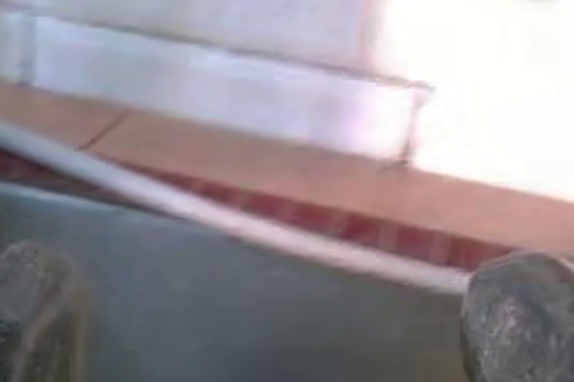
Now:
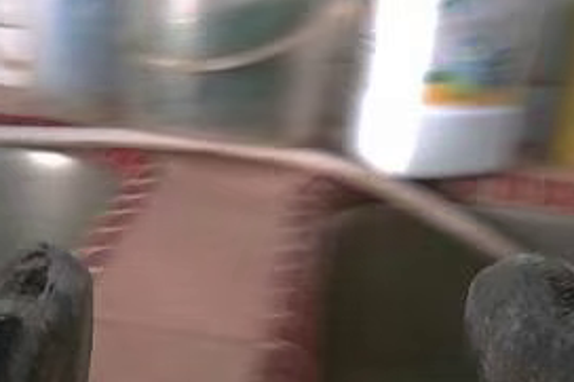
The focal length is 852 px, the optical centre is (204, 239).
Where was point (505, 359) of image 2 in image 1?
on the gripper
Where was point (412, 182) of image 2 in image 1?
out of view
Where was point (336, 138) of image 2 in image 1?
out of view
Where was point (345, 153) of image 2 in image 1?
out of view
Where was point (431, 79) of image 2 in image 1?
out of view
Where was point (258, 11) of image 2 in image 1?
out of view
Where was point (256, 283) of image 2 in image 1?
out of view
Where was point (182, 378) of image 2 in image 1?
out of view
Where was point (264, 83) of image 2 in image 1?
out of view
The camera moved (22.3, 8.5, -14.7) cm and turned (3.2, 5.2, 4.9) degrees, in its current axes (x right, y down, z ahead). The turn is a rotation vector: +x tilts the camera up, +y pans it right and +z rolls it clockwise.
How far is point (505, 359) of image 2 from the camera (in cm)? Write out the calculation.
Match in image 1: it moves with the camera, so can't triangulate
Estimated depth: about 9.1 cm
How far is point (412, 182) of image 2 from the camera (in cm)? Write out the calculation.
Match in image 1: out of view, so can't triangulate
Estimated depth: about 42.3 cm
